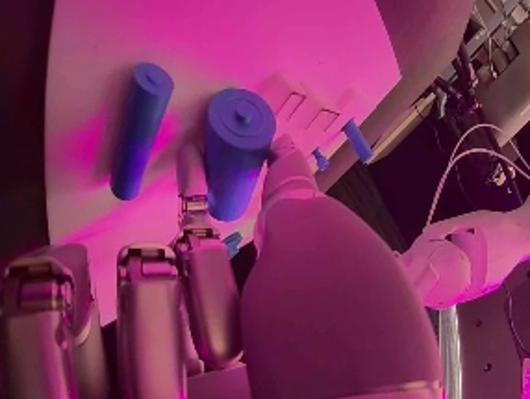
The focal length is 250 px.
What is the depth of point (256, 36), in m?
0.10
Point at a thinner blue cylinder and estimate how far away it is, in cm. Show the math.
Location: (139, 132)
Opposite edges: (122, 200), (155, 65)
Apparent span = sqrt((155 - 122)^2 + (200 - 65)^2) = 139 px
Real span ≈ 4.9 cm
Depth = focal length * real span / apparent span = 250 * 4.9 / 139 = 8.8 cm
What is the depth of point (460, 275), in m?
0.28
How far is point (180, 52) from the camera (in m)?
0.08
